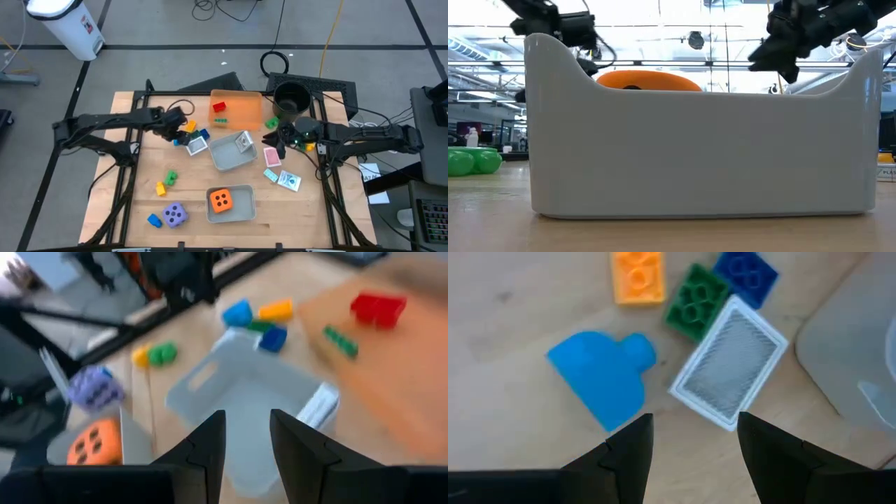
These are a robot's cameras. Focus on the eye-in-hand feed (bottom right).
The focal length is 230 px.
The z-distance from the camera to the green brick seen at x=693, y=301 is 0.158 m.
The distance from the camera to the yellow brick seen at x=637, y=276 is 0.148 m.
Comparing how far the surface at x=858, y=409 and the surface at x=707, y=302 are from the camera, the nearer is the surface at x=707, y=302.
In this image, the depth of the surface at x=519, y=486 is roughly 0.036 m.
